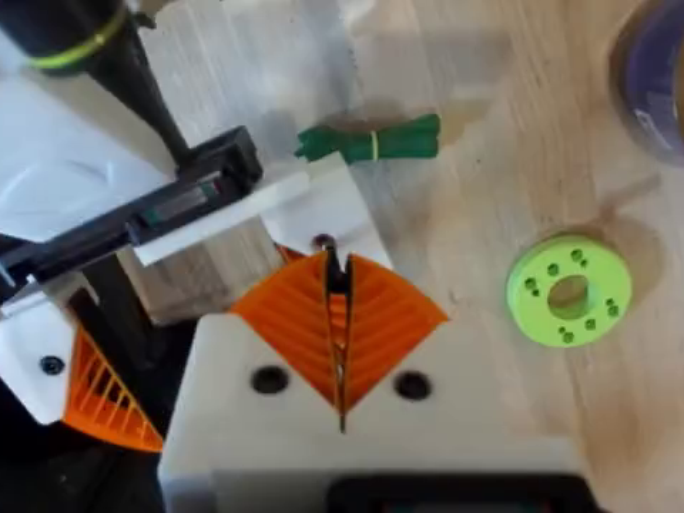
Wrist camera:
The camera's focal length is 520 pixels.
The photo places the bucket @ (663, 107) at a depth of 0.293 m.
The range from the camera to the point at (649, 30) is 0.310 m.
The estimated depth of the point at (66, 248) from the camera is 0.200 m.
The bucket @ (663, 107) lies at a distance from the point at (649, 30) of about 0.053 m.
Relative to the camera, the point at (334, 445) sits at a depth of 0.115 m.
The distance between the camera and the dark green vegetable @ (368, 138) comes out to 0.349 m.
